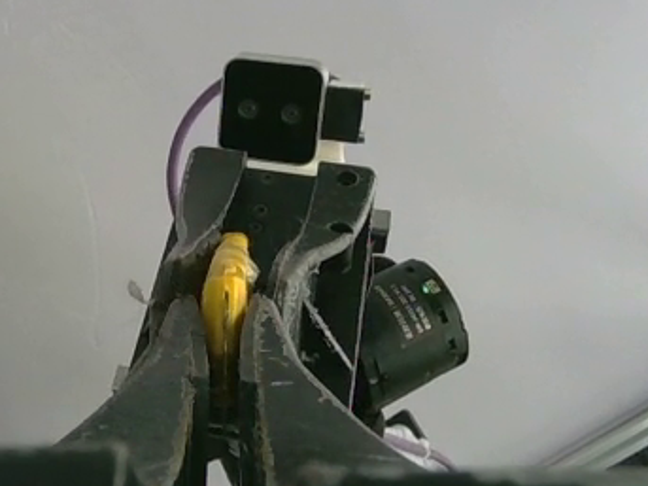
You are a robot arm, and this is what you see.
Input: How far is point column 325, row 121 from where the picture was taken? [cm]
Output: 30.6 centimetres.
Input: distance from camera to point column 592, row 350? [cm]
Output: 92.9 centimetres.
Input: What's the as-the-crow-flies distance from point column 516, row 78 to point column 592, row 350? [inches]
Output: 13.3 inches.
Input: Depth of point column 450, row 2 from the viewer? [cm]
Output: 84.2 centimetres.
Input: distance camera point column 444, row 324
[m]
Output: 0.343 metres.
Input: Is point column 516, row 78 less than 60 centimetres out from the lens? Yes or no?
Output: No.
